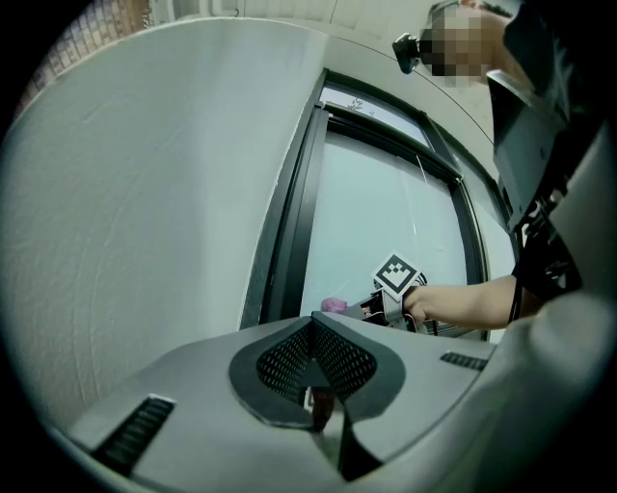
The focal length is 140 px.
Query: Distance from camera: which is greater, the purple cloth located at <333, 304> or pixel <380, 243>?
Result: That's pixel <380, 243>.
